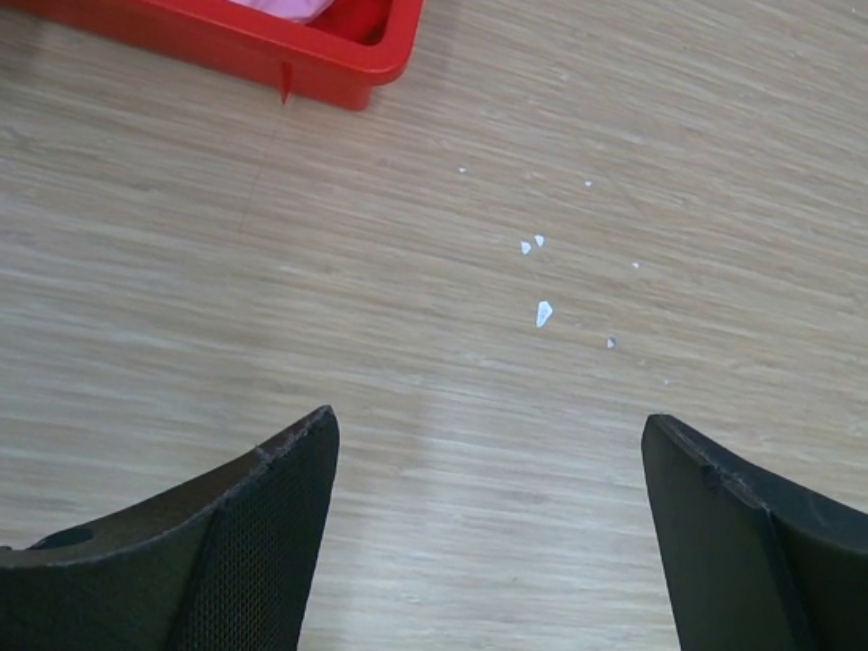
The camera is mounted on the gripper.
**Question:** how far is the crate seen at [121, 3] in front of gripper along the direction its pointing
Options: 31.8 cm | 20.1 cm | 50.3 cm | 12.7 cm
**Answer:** 20.1 cm

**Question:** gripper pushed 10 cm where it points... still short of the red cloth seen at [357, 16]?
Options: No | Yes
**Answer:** Yes

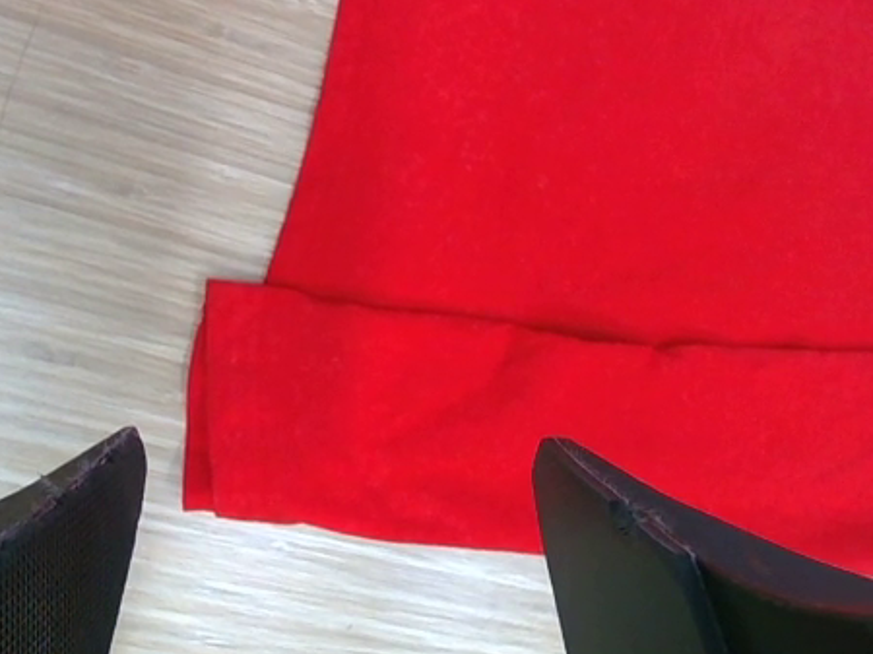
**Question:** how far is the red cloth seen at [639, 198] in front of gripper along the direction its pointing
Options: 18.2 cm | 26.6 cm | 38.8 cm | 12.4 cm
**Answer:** 18.2 cm

